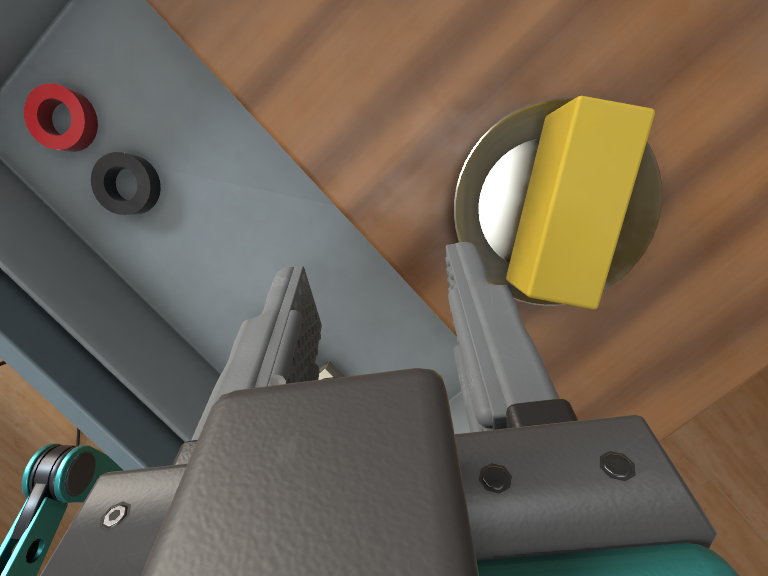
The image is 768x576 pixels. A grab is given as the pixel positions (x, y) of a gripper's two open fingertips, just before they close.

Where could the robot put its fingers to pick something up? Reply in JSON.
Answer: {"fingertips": [[62, 161], [69, 76]]}

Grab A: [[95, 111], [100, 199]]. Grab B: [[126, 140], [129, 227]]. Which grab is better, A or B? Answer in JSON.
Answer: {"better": "B", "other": "blocked"}

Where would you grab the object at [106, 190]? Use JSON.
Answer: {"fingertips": [[127, 143], [131, 225]]}

